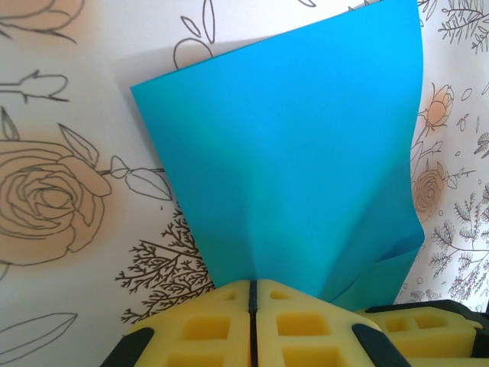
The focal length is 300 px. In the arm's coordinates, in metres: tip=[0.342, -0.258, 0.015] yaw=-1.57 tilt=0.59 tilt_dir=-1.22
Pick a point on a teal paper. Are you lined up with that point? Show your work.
Teal paper: pixel (283, 134)
Going straight down, the gripper lands at: (251, 291)
Offset right in the image ≈ 0.009 m
Offset up in the image ≈ 0.049 m
Image right, in the arm's axes = (cos(yaw), sin(yaw)) = (cos(-1.57), sin(-1.57)) = (0.001, -1.000)
Image up, in the arm's axes = (-sin(yaw), cos(yaw)) = (1.000, 0.001)
Move = offset right × image right + offset up × image up = 0.009 × (0.001, -1.000) + 0.049 × (1.000, 0.001) = (0.049, -0.009) m
Goal = tip + move = (0.342, -0.258) + (0.049, -0.009) = (0.391, -0.267) m
Length of the move = √(0.049² + (-0.009)²) = 0.050 m
Lined up (within 0.02 m)? 0.050 ≥ 0.02, so no
